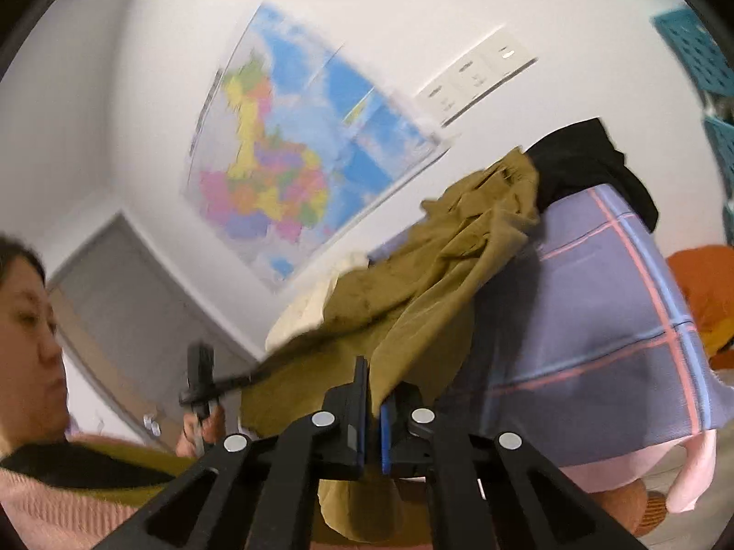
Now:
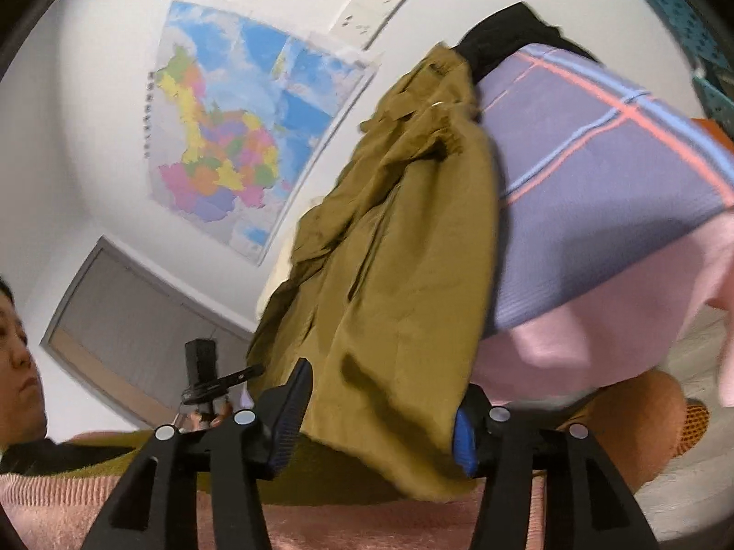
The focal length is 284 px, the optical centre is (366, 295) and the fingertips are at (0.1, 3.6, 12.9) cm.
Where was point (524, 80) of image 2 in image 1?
[599, 239]
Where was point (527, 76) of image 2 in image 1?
[601, 233]
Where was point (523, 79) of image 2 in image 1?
[596, 235]
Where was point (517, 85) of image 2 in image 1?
[591, 240]
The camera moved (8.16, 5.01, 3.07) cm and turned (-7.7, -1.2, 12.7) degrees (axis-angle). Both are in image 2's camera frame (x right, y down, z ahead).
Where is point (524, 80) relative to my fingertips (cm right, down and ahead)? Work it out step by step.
In image 1: (599, 239)
Lens distortion: too large to triangulate
Estimated depth ≈ 15.2 cm
Right of the camera ≈ 12.7 cm
Down from the camera ≈ -17.4 cm
Offset = (right, down, depth) - fingertips = (12.7, -17.4, 15.2) - (0.1, 3.6, 12.9) = (12.6, -21.0, 2.3) cm
Between the fingers? no
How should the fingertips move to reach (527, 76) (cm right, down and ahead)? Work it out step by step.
In image 1: (601, 233)
Lens distortion: too large to triangulate
Estimated depth ≈ 15.0 cm
Right of the camera ≈ 13.1 cm
Down from the camera ≈ -17.9 cm
Offset = (right, down, depth) - fingertips = (13.1, -17.9, 15.0) - (0.1, 3.6, 12.9) = (13.0, -21.5, 2.1) cm
Between the fingers? no
